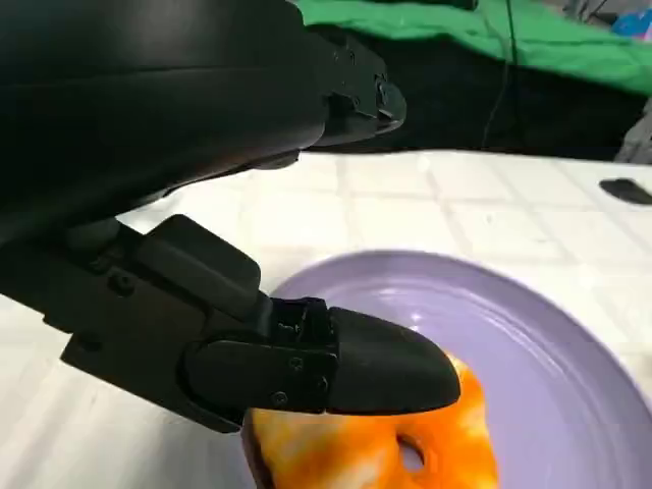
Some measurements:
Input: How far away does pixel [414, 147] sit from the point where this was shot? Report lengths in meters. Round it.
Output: 0.70 metres
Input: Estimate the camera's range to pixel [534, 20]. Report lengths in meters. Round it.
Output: 0.82 metres
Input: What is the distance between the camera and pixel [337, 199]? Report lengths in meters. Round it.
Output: 0.38 metres
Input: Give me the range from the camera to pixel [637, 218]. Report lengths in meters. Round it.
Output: 0.41 metres
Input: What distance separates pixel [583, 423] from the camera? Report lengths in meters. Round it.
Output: 0.20 metres
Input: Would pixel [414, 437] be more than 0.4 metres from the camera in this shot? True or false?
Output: False
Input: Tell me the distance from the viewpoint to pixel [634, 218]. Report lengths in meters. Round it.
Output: 0.40 metres
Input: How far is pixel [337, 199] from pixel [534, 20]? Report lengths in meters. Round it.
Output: 0.74 metres
